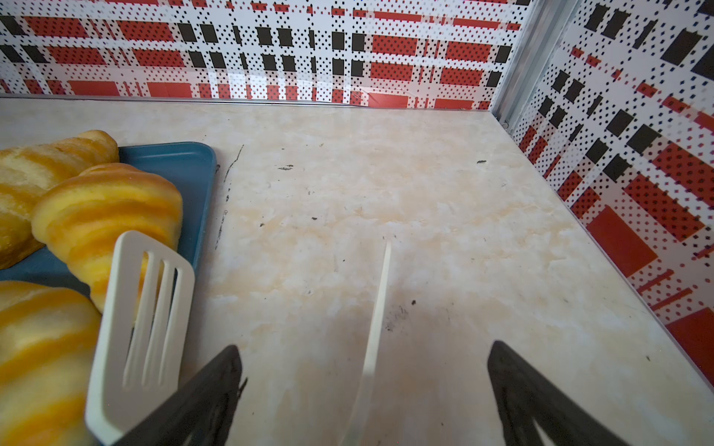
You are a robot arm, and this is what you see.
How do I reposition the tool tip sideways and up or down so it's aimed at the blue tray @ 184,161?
18.6 centimetres left / 1.7 centimetres up

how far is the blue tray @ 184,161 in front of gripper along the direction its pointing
~20.4 centimetres

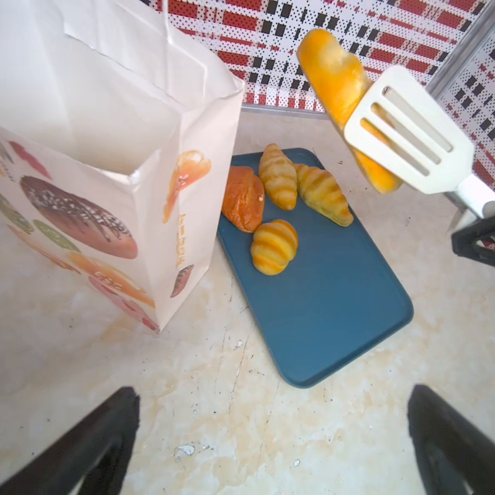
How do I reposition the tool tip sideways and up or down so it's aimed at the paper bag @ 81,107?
19.4 centimetres left / 7.6 centimetres up

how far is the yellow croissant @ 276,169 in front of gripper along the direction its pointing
~42.5 centimetres

